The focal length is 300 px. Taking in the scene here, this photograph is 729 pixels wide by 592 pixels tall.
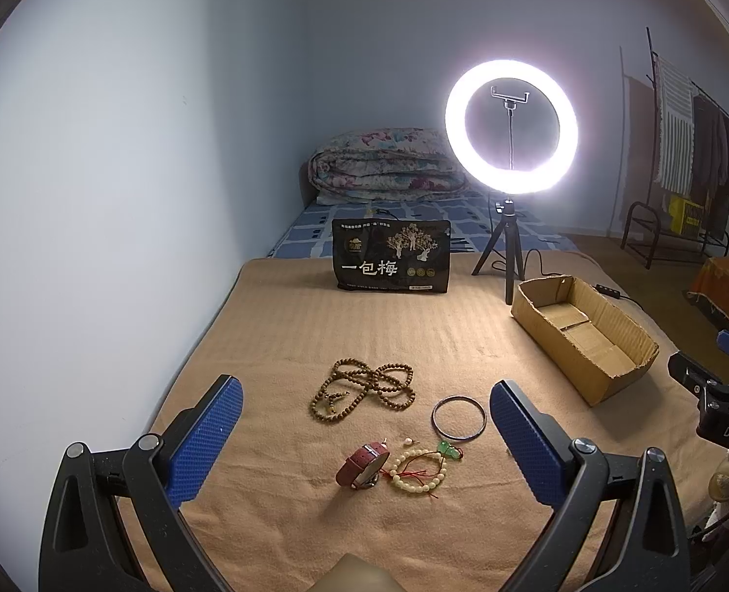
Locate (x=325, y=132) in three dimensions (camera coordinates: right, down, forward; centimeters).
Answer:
(-21.4, -90.8, 149.0)

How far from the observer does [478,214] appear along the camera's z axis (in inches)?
43.22

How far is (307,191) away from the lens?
1.319 meters

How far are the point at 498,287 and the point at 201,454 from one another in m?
0.639

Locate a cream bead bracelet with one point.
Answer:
[420,470]

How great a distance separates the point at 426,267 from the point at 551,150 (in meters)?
0.345

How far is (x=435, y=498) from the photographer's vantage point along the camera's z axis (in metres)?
0.258

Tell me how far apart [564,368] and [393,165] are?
1071 mm

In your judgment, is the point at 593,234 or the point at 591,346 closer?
the point at 591,346

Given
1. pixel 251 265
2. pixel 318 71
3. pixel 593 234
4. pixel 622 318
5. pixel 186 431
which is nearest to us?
pixel 186 431

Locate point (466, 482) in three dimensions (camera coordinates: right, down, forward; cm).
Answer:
(11.1, 20.3, 26.9)

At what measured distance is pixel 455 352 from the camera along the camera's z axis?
1.465 ft

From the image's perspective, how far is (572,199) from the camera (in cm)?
164.4

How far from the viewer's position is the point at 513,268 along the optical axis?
0.551m

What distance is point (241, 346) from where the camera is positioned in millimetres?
478

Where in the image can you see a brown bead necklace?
[362, 389]

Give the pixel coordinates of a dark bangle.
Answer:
(459,418)

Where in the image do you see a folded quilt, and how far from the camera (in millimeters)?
[386, 164], 1190 millimeters

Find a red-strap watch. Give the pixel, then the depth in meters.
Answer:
(362, 464), 0.256 meters

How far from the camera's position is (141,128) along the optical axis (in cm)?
31.2

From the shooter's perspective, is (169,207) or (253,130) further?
(253,130)

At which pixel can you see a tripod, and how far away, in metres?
(511, 128), 0.431 metres

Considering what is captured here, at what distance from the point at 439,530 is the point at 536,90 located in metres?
0.663
